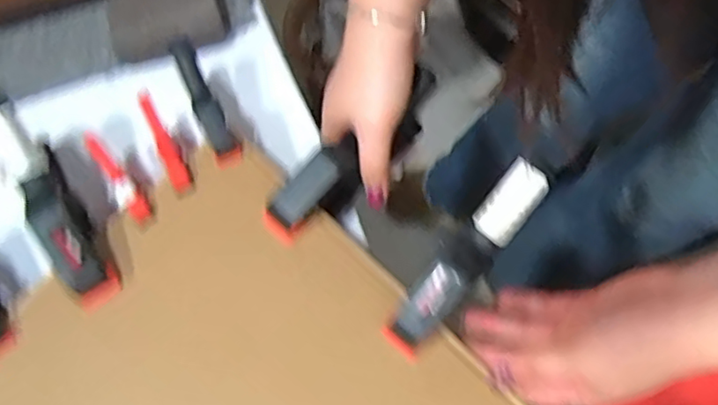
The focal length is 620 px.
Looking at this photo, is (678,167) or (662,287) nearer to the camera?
(662,287)

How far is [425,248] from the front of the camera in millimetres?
1264

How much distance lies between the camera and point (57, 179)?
18.33 inches

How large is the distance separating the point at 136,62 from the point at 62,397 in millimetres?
302

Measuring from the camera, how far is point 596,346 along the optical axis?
377 mm

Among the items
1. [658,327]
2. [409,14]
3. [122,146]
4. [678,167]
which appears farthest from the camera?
[678,167]

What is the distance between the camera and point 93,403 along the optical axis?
44.0 centimetres

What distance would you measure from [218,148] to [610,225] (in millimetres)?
580

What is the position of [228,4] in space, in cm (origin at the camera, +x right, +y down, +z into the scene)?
(-12.5, -18.9, 59.9)

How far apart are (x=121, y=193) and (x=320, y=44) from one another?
0.792m

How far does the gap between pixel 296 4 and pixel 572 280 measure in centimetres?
69.9

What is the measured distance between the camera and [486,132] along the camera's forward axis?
41.80 inches

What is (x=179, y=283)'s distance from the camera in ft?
1.565

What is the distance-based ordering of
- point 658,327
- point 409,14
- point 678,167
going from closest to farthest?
point 658,327 < point 409,14 < point 678,167

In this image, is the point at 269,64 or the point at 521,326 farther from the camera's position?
the point at 269,64

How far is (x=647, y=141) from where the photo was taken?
733 mm

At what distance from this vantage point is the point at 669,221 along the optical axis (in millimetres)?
720

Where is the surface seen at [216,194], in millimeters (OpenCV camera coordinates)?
(-112, -6, 487)

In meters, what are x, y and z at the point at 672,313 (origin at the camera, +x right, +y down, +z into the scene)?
(0.183, 0.065, 0.359)

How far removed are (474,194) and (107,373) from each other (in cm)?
85.8

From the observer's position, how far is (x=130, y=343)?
458mm

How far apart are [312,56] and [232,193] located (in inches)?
29.58

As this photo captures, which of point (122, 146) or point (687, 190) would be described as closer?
point (122, 146)
